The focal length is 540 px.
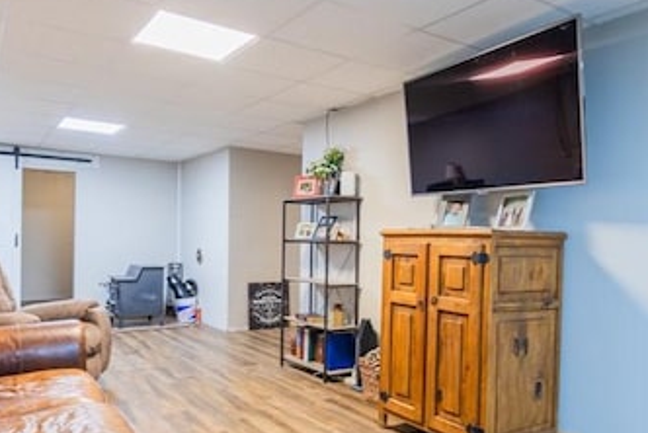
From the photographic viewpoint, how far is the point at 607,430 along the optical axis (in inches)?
103

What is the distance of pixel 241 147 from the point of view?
657 centimetres

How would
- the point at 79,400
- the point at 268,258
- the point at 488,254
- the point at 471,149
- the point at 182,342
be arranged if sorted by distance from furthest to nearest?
1. the point at 268,258
2. the point at 182,342
3. the point at 471,149
4. the point at 488,254
5. the point at 79,400

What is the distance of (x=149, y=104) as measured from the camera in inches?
183

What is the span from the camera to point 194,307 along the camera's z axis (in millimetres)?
7026

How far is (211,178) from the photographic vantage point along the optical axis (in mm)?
7011

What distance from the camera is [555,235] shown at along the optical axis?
2837 millimetres

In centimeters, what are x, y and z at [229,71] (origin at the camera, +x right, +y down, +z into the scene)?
(-63, -95, 370)

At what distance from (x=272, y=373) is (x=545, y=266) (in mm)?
2490

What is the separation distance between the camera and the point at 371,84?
3919 millimetres

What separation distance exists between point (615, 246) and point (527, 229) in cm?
45

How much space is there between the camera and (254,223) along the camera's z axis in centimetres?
667

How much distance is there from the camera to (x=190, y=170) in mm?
7687

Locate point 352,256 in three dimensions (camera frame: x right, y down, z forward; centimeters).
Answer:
(24, 35, 447)

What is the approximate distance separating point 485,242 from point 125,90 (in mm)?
3021

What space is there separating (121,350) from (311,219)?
2.28 meters

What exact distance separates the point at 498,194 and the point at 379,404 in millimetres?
1478

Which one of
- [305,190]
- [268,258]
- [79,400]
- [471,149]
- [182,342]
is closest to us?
[79,400]

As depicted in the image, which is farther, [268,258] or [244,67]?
[268,258]

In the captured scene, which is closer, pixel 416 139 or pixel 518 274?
pixel 518 274

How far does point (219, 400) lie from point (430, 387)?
5.05 feet

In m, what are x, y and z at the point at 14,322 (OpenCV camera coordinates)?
(-1.67, 0.59, 2.92)

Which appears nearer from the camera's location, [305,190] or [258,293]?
[305,190]
